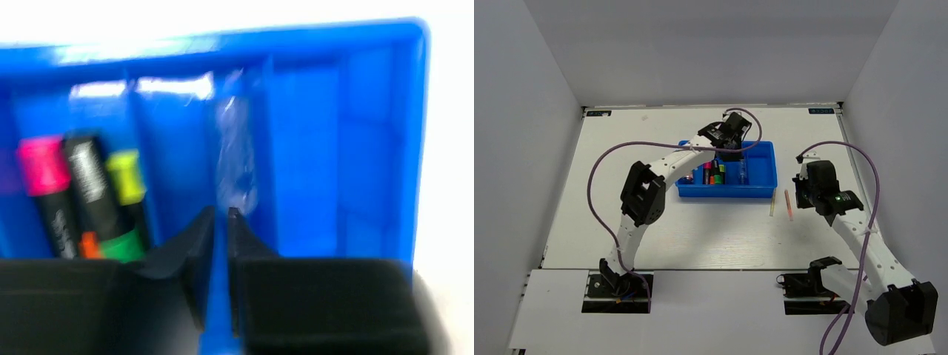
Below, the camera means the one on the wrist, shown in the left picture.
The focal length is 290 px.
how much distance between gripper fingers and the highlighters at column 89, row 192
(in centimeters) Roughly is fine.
10
